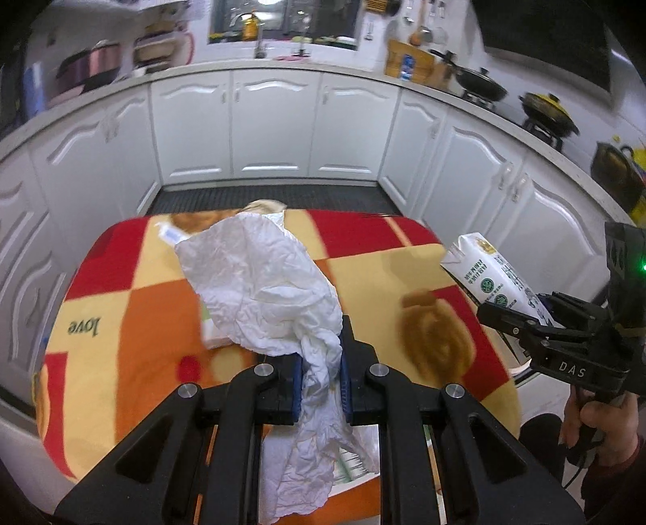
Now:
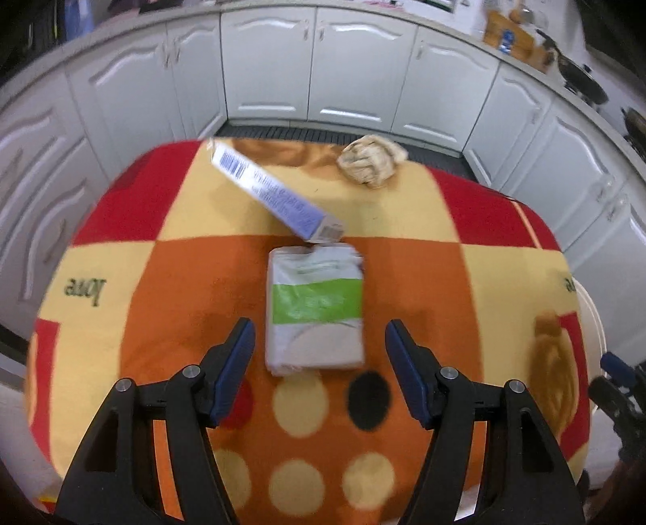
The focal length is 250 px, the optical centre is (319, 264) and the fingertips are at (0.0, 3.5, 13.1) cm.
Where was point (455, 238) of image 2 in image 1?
[324, 256]
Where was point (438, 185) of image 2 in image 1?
[313, 221]
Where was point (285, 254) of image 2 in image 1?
[213, 284]
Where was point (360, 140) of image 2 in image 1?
[252, 205]
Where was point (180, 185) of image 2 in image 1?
[140, 252]
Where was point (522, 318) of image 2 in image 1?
[389, 298]
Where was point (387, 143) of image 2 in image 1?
[269, 203]
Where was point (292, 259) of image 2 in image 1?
[217, 287]
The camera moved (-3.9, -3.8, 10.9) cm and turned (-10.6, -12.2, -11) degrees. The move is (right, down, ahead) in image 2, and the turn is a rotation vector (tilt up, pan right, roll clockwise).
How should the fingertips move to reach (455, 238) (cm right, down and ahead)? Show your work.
In image 1: (324, 256)
Lens distortion: too large to triangulate
Depth ≈ 19.5 cm
Right of the camera ≈ 11.9 cm
Down from the camera ≈ -2.3 cm
Offset = (right, down, depth) − fingertips = (11.9, -2.3, 19.5) − (0.0, 3.5, 13.1) = (11.9, -5.8, 6.4) cm
Is that point where the fingertips would close? no
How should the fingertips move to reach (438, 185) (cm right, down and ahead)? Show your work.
In image 1: (313, 221)
Lens distortion: too large to triangulate
Depth ≈ 23.3 cm
Right of the camera ≈ 12.6 cm
Down from the camera ≈ -8.3 cm
Offset = (right, down, depth) − fingertips = (12.6, -8.3, 23.3) − (0.0, 3.5, 13.1) = (12.6, -11.8, 10.2) cm
Is that point where the fingertips would close? no
